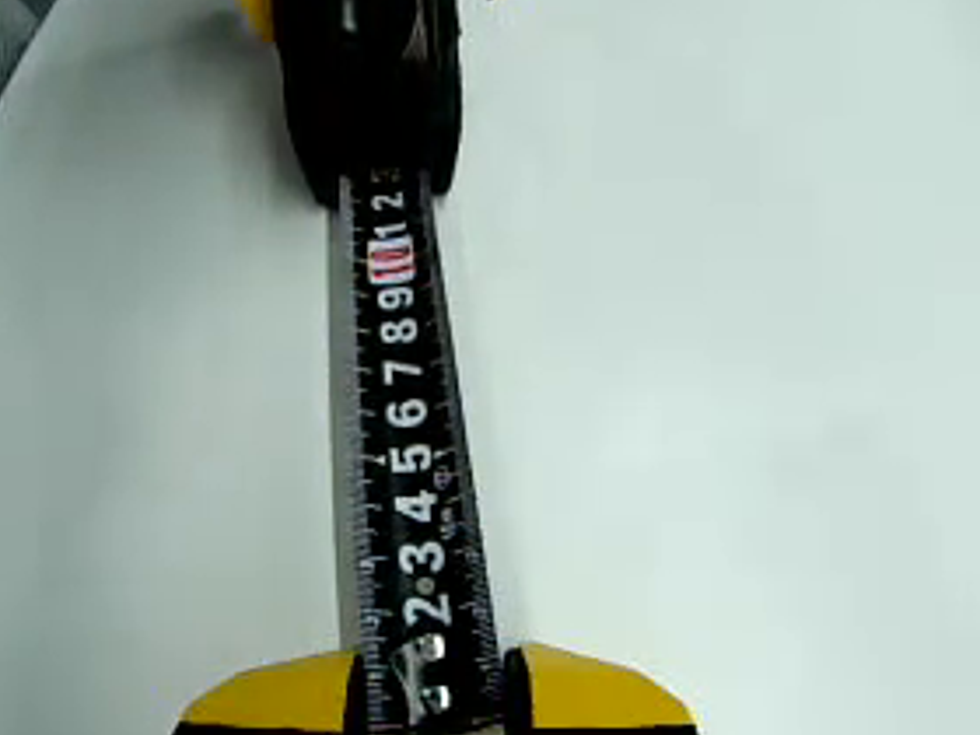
<question>Find the true width of the tape measure seen at <404, 446>. Tell me briefly.</question>
<answer>2.5cm, roughly.</answer>
<question>How far back from the lens is the tape measure seen at <404, 446>? Tell me briefly.</question>
<answer>Around 14.2cm.</answer>
